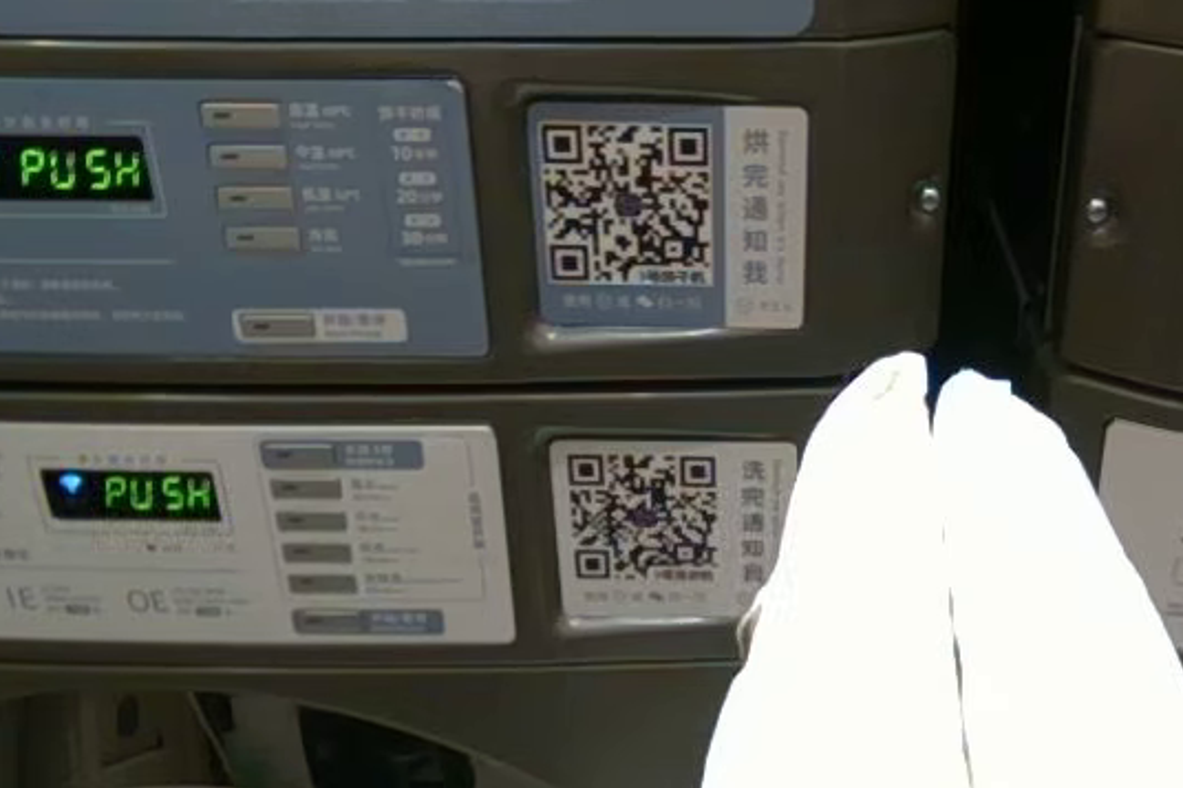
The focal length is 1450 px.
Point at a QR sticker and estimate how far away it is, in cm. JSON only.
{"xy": [625, 171], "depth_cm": 52.9}
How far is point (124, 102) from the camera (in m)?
0.507
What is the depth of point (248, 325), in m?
0.550
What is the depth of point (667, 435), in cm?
58.6
